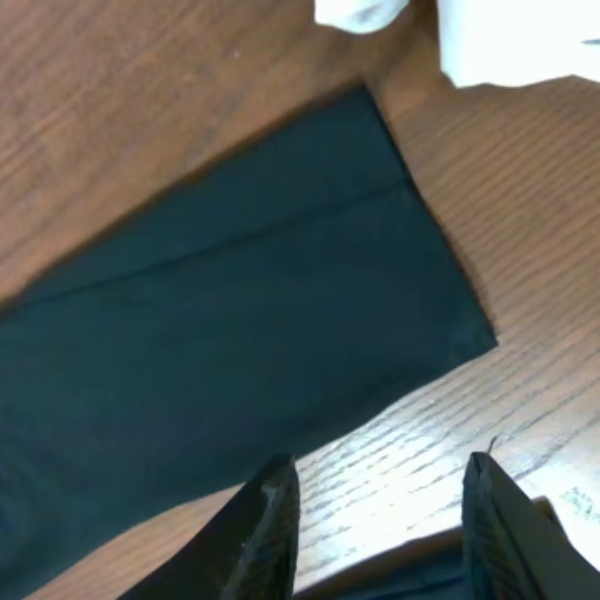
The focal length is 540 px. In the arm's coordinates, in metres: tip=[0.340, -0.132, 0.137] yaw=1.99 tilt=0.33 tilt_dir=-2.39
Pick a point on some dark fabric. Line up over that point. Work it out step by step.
Dark fabric: pixel (265, 307)
Going straight down, the gripper lands at: (420, 339)
Gap right in the picture ≈ -0.071 m
Gap up in the picture ≈ 0.013 m
Picture right, in the arm's axes = (cos(yaw), sin(yaw)) = (cos(1.99), sin(1.99)) = (-0.407, 0.913)
Picture up, in the arm's axes = (-sin(yaw), cos(yaw)) = (-0.913, -0.407)
Move = gap right × picture right + gap up × picture up = -0.071 × (-0.407, 0.913) + 0.013 × (-0.913, -0.407) = (0.017, -0.070) m
New position = tip + move = (0.340, -0.132) + (0.017, -0.070) = (0.357, -0.202) m
Distance to move = √(0.017² + (-0.070)²) = 0.072 m
Lined up already (within 0.02 m)? 0.072 ≥ 0.02, so no
